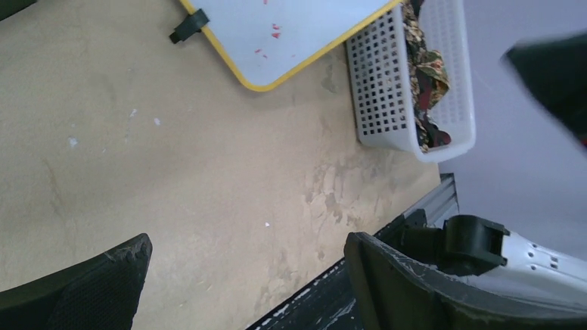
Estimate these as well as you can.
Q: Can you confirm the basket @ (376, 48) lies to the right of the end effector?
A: yes
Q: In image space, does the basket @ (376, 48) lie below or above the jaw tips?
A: above
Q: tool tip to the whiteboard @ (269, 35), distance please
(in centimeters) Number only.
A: 23
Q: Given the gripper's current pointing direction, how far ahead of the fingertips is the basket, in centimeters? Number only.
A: 35
